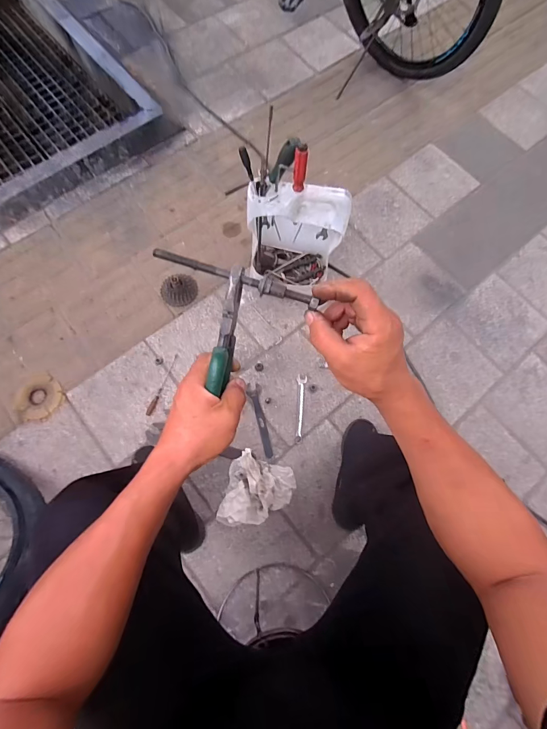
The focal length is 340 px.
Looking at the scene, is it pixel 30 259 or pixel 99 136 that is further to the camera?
pixel 99 136

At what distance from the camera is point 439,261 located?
3.628ft

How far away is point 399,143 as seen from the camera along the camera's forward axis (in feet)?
4.002

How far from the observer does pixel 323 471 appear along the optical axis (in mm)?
897

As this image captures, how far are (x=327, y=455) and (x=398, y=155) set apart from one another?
1088 mm

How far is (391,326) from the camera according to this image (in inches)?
12.97

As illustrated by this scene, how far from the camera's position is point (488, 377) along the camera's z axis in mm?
991

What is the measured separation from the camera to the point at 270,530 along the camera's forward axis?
2.794 ft

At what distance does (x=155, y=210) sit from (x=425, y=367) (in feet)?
3.187

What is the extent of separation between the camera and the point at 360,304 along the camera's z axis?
32.8 cm

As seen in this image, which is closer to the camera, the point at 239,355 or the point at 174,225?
the point at 239,355

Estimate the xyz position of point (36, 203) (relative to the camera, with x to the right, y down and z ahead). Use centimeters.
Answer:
(-73.5, -49.9, 104.4)

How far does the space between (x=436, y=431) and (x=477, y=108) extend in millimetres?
1487

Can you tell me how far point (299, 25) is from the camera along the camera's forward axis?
1337mm

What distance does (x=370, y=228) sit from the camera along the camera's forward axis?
1124mm

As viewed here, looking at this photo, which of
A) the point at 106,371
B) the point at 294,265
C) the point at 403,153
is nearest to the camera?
the point at 106,371

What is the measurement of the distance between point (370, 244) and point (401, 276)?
5.78 inches

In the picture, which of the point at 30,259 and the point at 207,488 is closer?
the point at 207,488

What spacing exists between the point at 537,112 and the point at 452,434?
60.99 inches

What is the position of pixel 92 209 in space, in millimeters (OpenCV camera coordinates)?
(-568, -486, 1058)

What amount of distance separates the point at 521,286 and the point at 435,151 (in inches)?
22.79

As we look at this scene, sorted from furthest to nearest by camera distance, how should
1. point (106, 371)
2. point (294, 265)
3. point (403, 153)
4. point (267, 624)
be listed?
1. point (403, 153)
2. point (294, 265)
3. point (106, 371)
4. point (267, 624)

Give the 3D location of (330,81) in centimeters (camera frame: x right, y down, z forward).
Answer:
(21.5, -106.3, 126.7)
